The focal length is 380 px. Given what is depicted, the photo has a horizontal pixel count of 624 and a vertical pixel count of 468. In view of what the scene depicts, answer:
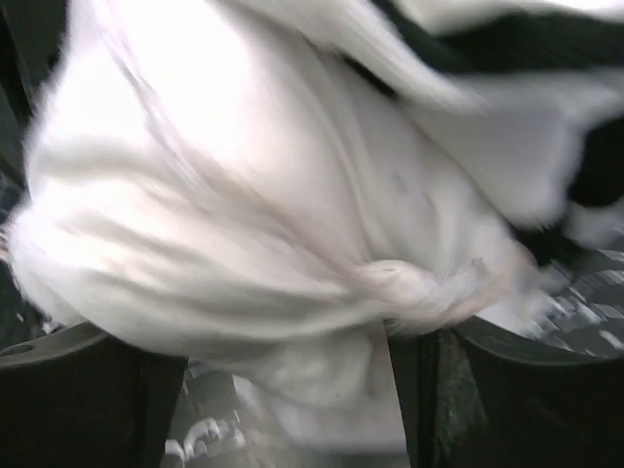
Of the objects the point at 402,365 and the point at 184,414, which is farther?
the point at 184,414

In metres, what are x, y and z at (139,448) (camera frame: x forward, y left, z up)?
(0.095, 0.043, -0.053)

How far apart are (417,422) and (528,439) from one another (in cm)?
5.2

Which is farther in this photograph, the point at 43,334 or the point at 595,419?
the point at 43,334

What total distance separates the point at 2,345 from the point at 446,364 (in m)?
0.400

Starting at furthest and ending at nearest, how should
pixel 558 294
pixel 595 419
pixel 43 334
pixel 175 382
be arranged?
pixel 43 334, pixel 558 294, pixel 175 382, pixel 595 419

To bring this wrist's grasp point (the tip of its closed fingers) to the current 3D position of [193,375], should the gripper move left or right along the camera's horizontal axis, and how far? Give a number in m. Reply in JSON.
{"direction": "left", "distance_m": 0.084}

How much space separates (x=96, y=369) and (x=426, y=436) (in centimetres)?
8.3

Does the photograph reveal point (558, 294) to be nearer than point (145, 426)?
No

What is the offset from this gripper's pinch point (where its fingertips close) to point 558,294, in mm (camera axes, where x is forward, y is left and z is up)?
(121, -183, -24)

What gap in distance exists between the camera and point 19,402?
0.054 metres

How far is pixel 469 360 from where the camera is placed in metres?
0.077

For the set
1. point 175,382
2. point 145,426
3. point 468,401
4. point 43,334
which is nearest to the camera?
point 468,401

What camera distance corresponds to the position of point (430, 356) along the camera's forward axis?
0.325ft

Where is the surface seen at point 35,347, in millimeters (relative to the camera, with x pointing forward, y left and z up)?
(77, 56, -22)

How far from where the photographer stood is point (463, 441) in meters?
0.080

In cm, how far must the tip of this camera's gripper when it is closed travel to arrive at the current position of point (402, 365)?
5.2

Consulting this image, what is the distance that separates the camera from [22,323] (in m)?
0.344

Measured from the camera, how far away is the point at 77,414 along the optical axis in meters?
0.069

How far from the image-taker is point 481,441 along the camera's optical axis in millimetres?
75

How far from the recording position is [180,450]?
0.900ft

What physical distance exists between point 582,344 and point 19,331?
454 millimetres

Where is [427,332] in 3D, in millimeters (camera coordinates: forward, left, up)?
(99, -30, -25)

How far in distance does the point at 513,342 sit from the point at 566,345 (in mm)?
223

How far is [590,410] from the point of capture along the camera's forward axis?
4.9cm

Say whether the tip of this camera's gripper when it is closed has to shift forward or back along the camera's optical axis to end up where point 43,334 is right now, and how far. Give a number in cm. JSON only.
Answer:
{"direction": "forward", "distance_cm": 18.5}

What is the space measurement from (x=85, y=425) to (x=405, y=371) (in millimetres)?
85
